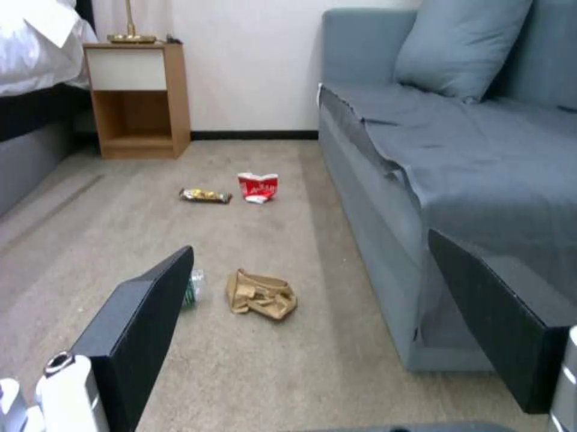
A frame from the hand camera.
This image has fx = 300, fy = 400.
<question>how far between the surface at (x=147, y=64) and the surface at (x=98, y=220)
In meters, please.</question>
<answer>0.692 meters</answer>
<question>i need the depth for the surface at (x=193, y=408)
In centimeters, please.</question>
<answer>51.0 centimeters</answer>
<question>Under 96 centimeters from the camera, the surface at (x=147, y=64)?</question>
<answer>No</answer>
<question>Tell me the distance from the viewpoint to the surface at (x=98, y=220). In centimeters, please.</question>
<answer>105.0 centimeters</answer>
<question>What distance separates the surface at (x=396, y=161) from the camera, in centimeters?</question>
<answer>53.7 centimeters</answer>
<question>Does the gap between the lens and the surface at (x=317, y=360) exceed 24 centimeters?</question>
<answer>Yes</answer>
